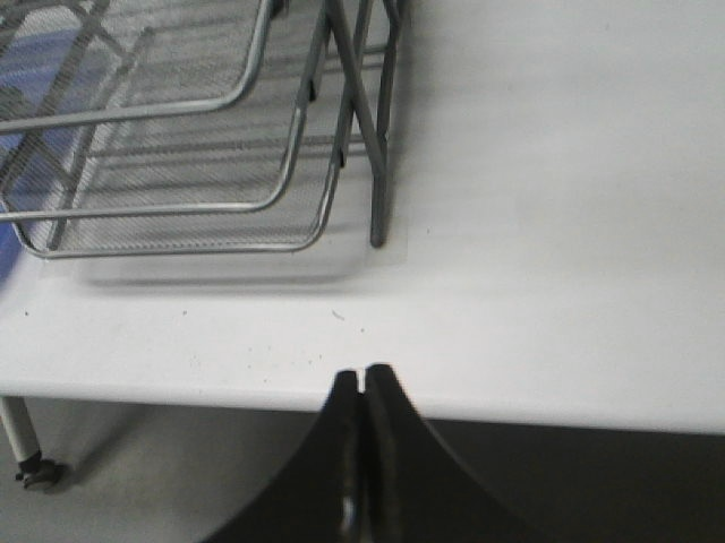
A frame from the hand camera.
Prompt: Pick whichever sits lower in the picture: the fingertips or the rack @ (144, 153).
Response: The fingertips.

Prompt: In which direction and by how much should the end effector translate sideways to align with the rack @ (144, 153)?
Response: Left 19.5 centimetres.

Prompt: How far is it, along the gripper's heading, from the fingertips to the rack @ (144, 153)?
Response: 39.7 centimetres.

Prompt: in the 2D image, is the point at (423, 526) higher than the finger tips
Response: No.

